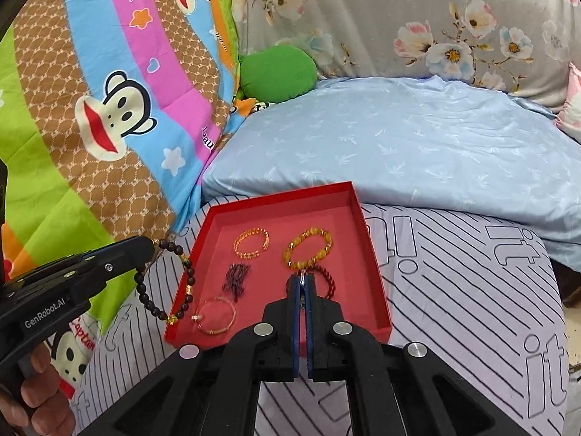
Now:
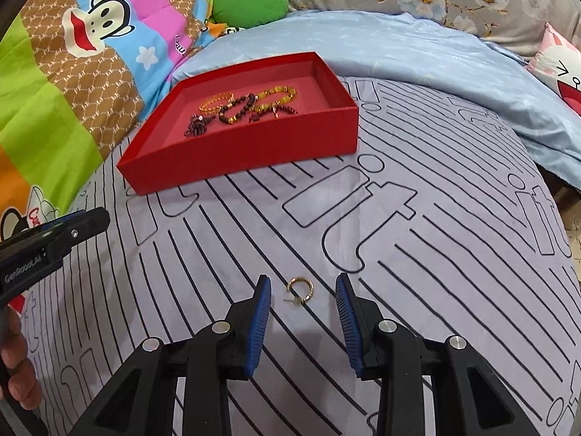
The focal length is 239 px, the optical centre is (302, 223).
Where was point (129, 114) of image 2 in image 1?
[161, 228]
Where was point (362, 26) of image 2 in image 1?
[394, 105]
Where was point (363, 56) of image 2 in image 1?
[401, 177]
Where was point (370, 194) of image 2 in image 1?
hidden
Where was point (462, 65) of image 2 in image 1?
[501, 163]
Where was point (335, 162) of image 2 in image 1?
hidden
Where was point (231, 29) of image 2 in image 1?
[261, 105]
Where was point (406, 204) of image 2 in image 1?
hidden
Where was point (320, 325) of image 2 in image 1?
out of view
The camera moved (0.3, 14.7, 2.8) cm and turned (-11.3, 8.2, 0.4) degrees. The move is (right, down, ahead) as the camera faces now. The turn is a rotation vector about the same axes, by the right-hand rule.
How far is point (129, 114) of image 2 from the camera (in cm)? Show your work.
In image 1: (161, 228)
Lens distortion: too large to triangulate
Depth by eye: about 33.5 cm
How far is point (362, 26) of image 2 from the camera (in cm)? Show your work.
In image 1: (394, 105)
Lens distortion: too large to triangulate
Depth by eye: about 54.5 cm
